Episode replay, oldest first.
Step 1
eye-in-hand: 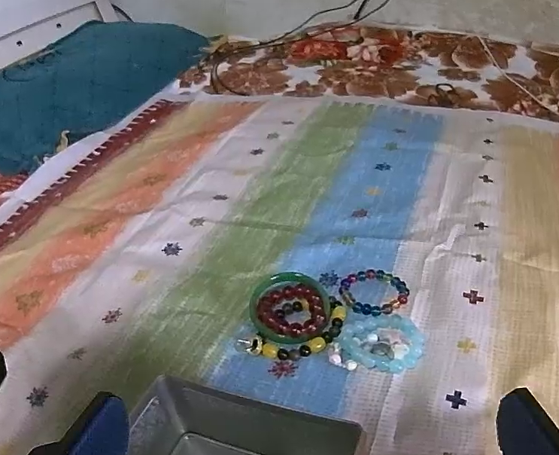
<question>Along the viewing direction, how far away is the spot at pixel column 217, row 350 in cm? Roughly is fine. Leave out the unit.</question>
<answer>39</answer>
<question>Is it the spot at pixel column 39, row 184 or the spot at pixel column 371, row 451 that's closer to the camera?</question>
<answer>spot at pixel column 371, row 451</answer>
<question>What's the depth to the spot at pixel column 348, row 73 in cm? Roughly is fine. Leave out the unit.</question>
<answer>95</answer>
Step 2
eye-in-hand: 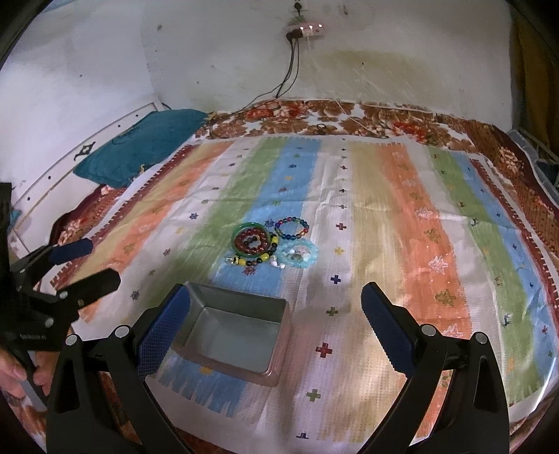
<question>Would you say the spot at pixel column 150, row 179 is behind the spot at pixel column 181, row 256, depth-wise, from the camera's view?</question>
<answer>yes</answer>
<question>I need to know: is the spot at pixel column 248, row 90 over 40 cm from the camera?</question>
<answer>yes</answer>
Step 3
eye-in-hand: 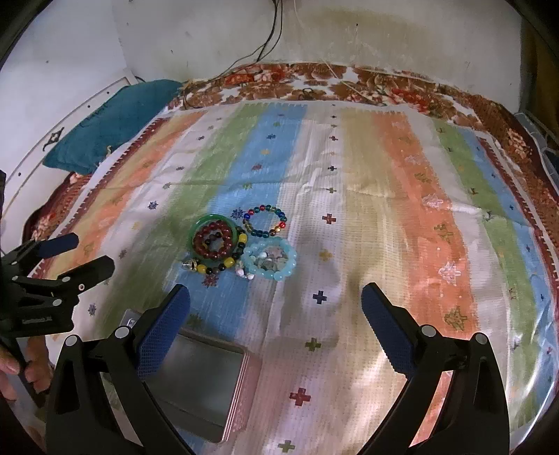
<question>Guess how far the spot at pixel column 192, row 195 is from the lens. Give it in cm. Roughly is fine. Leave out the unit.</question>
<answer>38</answer>
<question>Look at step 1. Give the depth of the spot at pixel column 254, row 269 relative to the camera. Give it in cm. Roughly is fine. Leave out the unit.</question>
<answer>48</answer>
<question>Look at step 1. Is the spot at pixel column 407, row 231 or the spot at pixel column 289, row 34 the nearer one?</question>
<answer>spot at pixel column 407, row 231</answer>
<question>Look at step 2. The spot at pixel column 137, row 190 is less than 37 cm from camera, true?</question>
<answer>no</answer>
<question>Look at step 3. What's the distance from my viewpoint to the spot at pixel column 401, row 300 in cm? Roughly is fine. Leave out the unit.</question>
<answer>22</answer>
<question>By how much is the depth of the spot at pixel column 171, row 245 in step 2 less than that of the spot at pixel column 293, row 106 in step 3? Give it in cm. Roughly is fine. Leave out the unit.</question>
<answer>17</answer>
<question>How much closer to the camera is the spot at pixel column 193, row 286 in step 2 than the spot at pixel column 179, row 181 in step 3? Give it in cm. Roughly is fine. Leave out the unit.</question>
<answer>14</answer>
